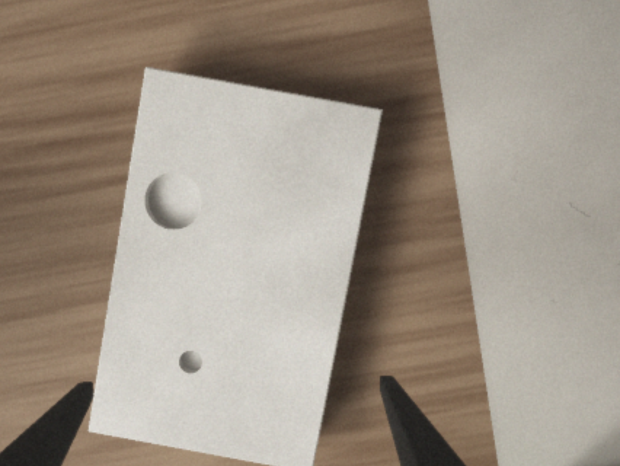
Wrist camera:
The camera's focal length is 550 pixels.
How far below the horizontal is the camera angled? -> 85 degrees
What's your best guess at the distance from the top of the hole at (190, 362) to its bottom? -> 3 mm
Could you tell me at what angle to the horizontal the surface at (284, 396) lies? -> 0 degrees
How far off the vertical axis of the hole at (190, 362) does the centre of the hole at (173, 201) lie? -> 47 mm
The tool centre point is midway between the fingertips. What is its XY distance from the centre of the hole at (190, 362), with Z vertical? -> 19 mm
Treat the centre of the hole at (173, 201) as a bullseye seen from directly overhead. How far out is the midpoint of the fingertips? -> 45 mm
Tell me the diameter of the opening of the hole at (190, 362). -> 7 mm
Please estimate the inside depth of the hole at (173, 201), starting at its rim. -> 4 mm
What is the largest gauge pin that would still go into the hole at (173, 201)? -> 16 mm
